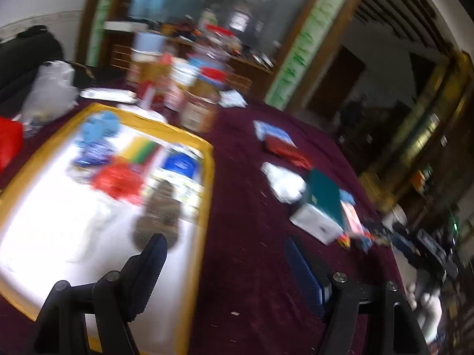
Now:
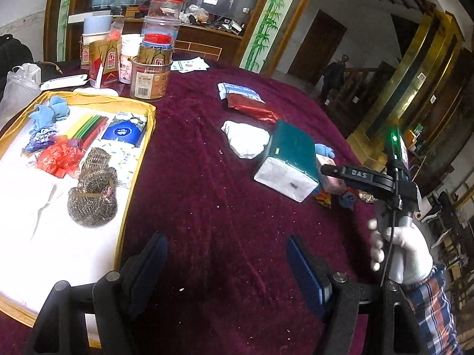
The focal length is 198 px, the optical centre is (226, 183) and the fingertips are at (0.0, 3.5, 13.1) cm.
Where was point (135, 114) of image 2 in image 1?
[191, 148]
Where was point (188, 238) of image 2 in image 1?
[240, 268]
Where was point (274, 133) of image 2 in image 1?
[309, 181]
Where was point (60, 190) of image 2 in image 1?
[120, 215]
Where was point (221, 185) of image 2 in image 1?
[266, 224]
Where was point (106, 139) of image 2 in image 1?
[167, 170]
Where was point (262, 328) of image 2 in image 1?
[295, 346]
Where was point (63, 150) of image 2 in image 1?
[124, 174]
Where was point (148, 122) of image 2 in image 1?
[206, 159]
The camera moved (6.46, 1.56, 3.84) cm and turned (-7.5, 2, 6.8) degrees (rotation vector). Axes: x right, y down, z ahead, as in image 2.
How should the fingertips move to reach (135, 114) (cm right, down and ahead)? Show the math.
In image 1: (191, 148)
Lens distortion: too large to triangulate
Depth by eye ≈ 27.6 cm
Right of the camera ≈ -14.3 cm
Down from the camera ≈ -10.9 cm
From the fingertips = (right, down, depth) − fingertips = (-14.3, -10.9, 27.6) − (0.0, 3.5, 13.1) = (-14.3, -14.4, 14.5) cm
Between the fingers? no
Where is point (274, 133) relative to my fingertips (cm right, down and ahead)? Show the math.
In image 1: (309, 181)
Lens distortion: too large to triangulate
Depth by eye ≈ 32.5 cm
Right of the camera ≈ 8.3 cm
Down from the camera ≈ -8.6 cm
From the fingertips = (right, down, depth) − fingertips = (8.3, -8.6, 32.5) − (0.0, 3.5, 13.1) = (8.3, -12.1, 19.4) cm
Between the fingers? no
